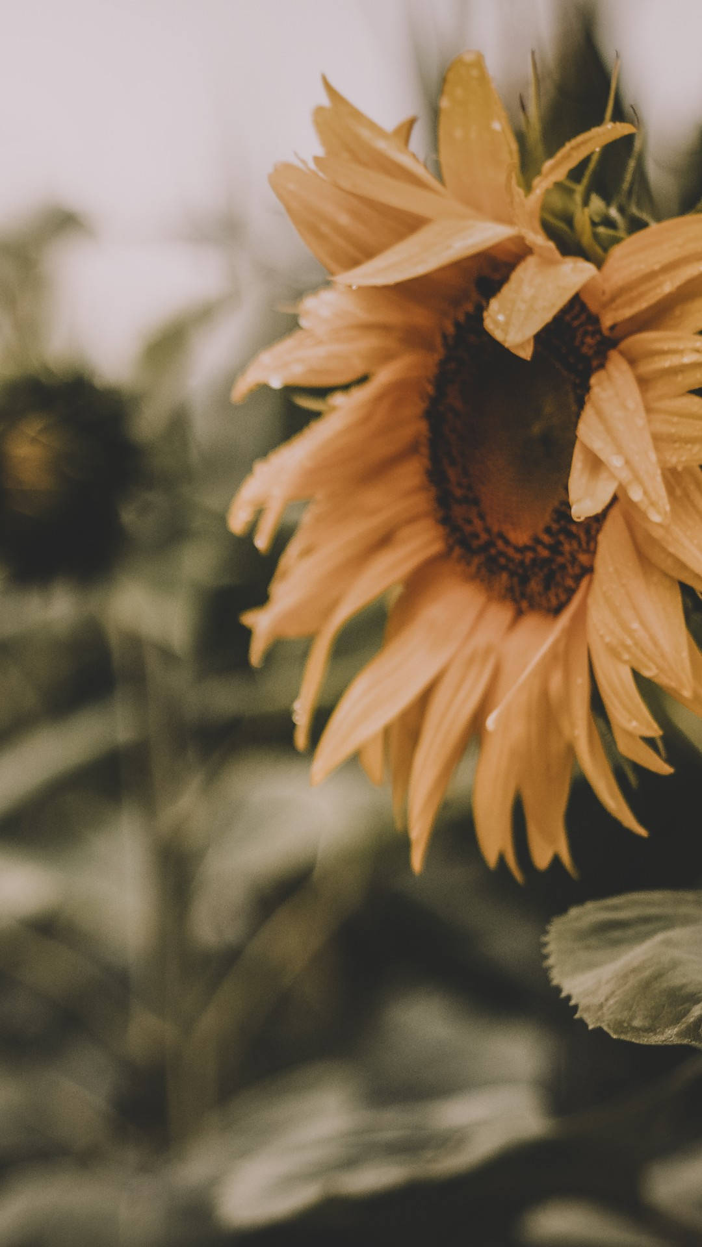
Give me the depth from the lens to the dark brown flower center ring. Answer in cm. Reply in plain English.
The picture puts the dark brown flower center ring at a depth of 42.4 cm.
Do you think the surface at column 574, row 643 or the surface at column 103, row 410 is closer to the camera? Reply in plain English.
Between the surface at column 574, row 643 and the surface at column 103, row 410, the one closer to the camera is the surface at column 574, row 643.
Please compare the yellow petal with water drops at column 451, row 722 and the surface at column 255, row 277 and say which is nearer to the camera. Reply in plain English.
Measured from the camera, the closer of the yellow petal with water drops at column 451, row 722 and the surface at column 255, row 277 is the yellow petal with water drops at column 451, row 722.
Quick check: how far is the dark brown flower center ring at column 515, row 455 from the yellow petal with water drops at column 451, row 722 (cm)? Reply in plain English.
The 3D distance between the dark brown flower center ring at column 515, row 455 and the yellow petal with water drops at column 451, row 722 comes to 8.2 cm.
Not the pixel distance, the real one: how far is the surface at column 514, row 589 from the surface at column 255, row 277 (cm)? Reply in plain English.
The 3D distance between the surface at column 514, row 589 and the surface at column 255, row 277 comes to 21.0 cm.
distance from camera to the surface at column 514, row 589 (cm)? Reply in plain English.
In camera coordinates, the surface at column 514, row 589 has a depth of 41.5 cm.
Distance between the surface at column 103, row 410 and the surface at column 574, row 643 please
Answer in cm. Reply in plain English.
The distance separating the surface at column 103, row 410 and the surface at column 574, row 643 is roughly 26.7 cm.
